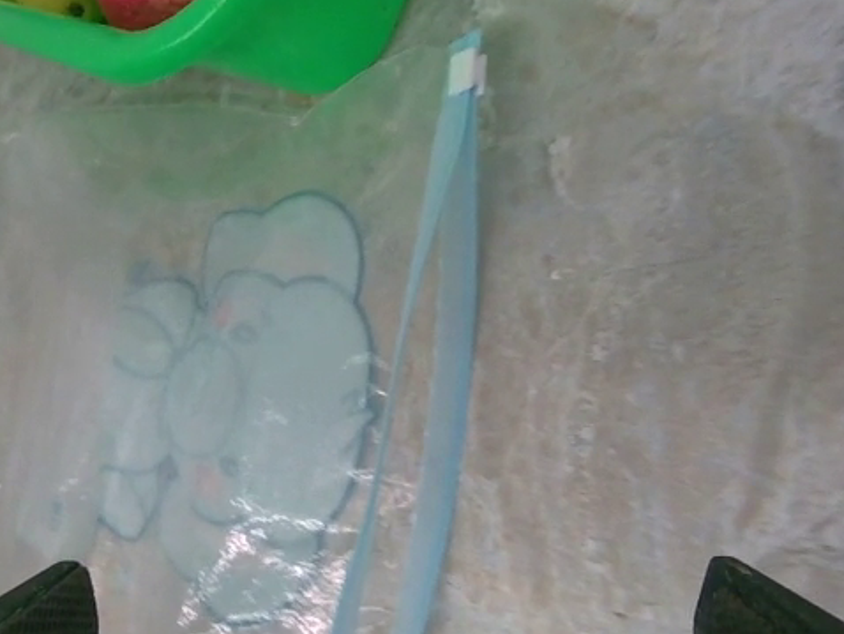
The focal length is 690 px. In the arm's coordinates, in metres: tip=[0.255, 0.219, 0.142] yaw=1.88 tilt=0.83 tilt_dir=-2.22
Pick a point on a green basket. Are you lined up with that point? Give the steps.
Green basket: pixel (301, 13)
Where the gripper would land, going straight down: (630, 534)
Gap right in the picture ≈ -0.077 m
Gap up in the picture ≈ 0.165 m
Picture right, in the arm's axes = (cos(yaw), sin(yaw)) = (cos(1.88), sin(1.88)) = (-0.304, 0.953)
Picture up, in the arm's axes = (-sin(yaw), cos(yaw)) = (-0.953, -0.304)
Move = gap right × picture right + gap up × picture up = -0.077 × (-0.304, 0.953) + 0.165 × (-0.953, -0.304) = (-0.134, -0.124) m
New position = tip + move = (0.255, 0.219) + (-0.134, -0.124) = (0.121, 0.095) m
Distance to move = √((-0.134)² + (-0.124)²) = 0.183 m
Lined up (within 0.02 m)? 0.183 ≥ 0.02, so no
